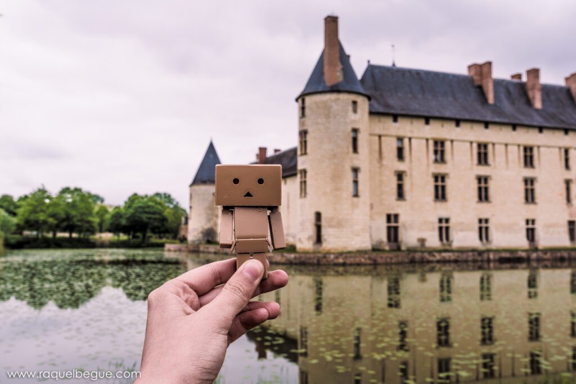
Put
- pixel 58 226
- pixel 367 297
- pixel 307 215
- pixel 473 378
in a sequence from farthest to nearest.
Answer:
pixel 58 226, pixel 307 215, pixel 367 297, pixel 473 378

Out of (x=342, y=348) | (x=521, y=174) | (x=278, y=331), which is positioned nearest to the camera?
(x=342, y=348)

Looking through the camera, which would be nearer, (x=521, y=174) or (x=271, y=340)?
(x=271, y=340)

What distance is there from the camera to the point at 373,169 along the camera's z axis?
32.3 m

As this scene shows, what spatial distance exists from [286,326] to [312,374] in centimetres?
296

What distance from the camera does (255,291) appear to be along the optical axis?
1.77 m

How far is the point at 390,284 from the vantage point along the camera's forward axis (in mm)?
15836

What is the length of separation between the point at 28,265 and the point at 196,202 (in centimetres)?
2671

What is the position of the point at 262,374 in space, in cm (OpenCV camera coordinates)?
(-33, 235, 629)

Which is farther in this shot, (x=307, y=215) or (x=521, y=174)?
(x=521, y=174)

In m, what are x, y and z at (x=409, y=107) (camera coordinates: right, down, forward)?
(8.27, -5.77, 33.16)

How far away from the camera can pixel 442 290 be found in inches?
559

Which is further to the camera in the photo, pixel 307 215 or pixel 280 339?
pixel 307 215

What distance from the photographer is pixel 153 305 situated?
66.8 inches

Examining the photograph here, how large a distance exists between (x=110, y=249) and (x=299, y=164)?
88.9 feet

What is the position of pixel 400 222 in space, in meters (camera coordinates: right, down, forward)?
(7.41, 2.04, 32.22)

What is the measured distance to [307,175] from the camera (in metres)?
29.9

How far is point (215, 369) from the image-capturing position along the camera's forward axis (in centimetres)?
160

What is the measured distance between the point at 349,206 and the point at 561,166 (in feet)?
59.8

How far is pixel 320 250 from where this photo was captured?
28.8 m

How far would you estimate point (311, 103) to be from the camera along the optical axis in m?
30.1

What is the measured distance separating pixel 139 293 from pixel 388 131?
2284cm

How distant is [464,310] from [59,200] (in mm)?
62478
